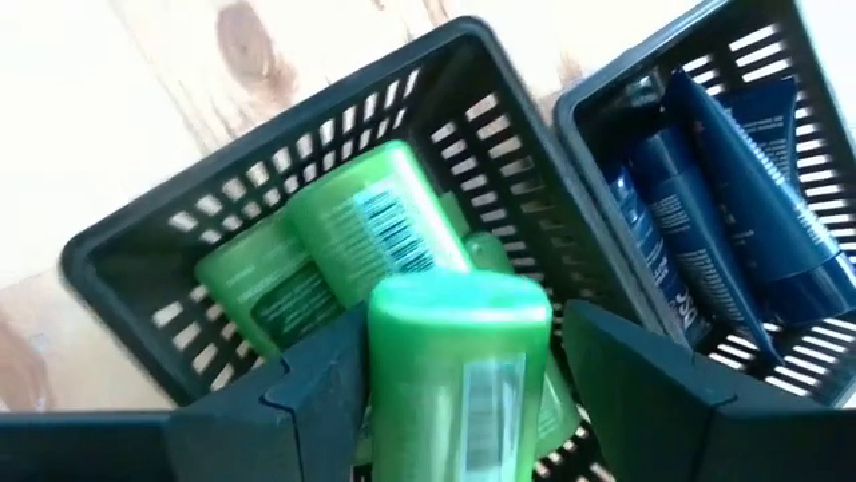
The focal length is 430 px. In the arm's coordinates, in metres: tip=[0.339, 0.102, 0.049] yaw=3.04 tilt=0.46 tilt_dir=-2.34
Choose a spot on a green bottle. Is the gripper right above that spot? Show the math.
Green bottle: pixel (459, 323)
Spot straight below the gripper: (478, 314)
Error right in the image ≈ -0.014 m
Error up in the image ≈ 0.004 m
Image right, in the arm's axes = (cos(yaw), sin(yaw)) = (cos(3.04), sin(3.04)) = (-0.995, 0.101)
Image up, in the arm's axes = (-sin(yaw), cos(yaw)) = (-0.101, -0.995)
Move = error right × image right + error up × image up = -0.014 × (-0.995, 0.101) + 0.004 × (-0.101, -0.995) = (0.014, -0.005) m
Goal = tip + move = (0.339, 0.102) + (0.014, -0.005) = (0.353, 0.097) m
Distance to move = √(0.014² + (-0.005)²) = 0.015 m
Lined up (within 0.02 m)? 0.015 < 0.02, so yes
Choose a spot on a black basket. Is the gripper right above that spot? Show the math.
Black basket: pixel (729, 31)
Spot straight below the gripper: (478, 314)
Error right in the image ≈ 0.113 m
Error up in the image ≈ 0.099 m
Image right, in the arm's axes = (cos(yaw), sin(yaw)) = (cos(3.04), sin(3.04)) = (-0.995, 0.101)
Image up, in the arm's axes = (-sin(yaw), cos(yaw)) = (-0.101, -0.995)
Move = error right × image right + error up × image up = 0.113 × (-0.995, 0.101) + 0.099 × (-0.101, -0.995) = (-0.122, -0.087) m
Goal = tip + move = (0.339, 0.102) + (-0.122, -0.087) = (0.217, 0.015) m
Distance to move = √((-0.122)² + (-0.087)²) = 0.150 m
Lined up (within 0.02 m)? 0.150 ≥ 0.02, so no
